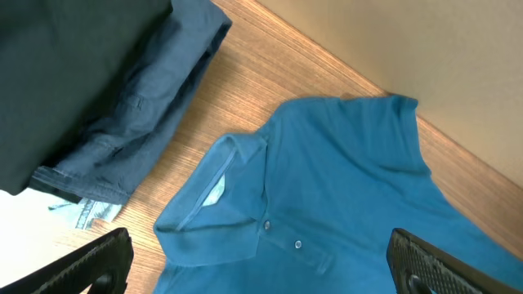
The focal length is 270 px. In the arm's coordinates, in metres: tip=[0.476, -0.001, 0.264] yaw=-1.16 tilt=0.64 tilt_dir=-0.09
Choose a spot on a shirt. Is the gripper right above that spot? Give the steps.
Shirt: at (343, 180)
Spot straight below the gripper: (190, 190)
Gap right in the image ~ 0.242 m
Gap up in the image ~ 0.014 m
Image right, in the arm's axes = (cos(yaw), sin(yaw)) = (cos(-1.16), sin(-1.16)) = (0.399, -0.917)
Image up, in the arm's axes = (-sin(yaw), cos(yaw)) = (0.917, 0.399)
Move = gap right * image right + gap up * image up = 0.242 * (0.399, -0.917) + 0.014 * (0.917, 0.399) = (0.109, -0.216) m
Goal = tip + move = (0.476, -0.001) + (0.109, -0.216) = (0.585, -0.217) m
Length of the move = sqrt(0.109**2 + (-0.216)**2) = 0.242 m
Lined up (within 0.02 m)? 0.242 >= 0.02, so no
